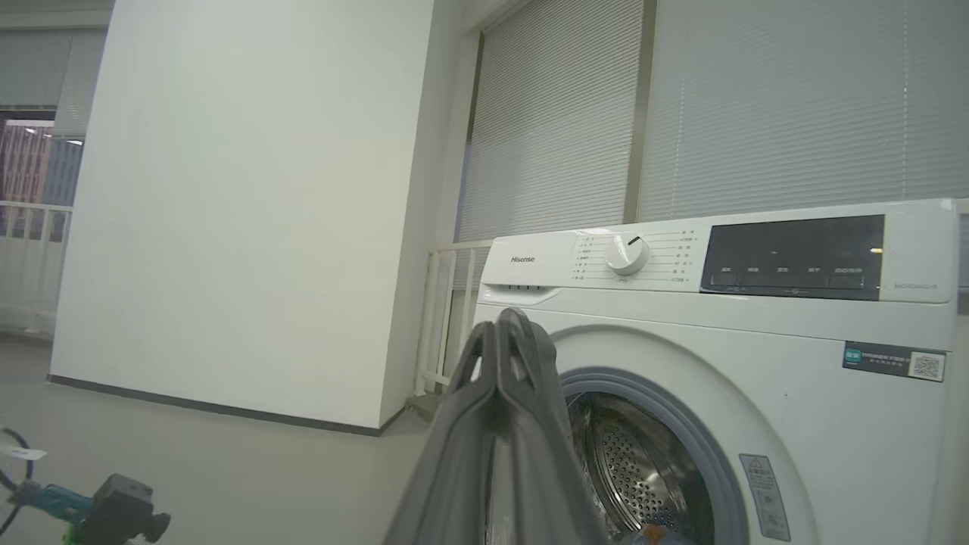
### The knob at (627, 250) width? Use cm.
5cm

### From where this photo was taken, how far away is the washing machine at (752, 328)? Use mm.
359mm

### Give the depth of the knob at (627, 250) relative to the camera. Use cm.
46cm

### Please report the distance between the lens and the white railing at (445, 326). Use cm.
182cm

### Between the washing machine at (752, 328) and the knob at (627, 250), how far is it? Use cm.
15cm

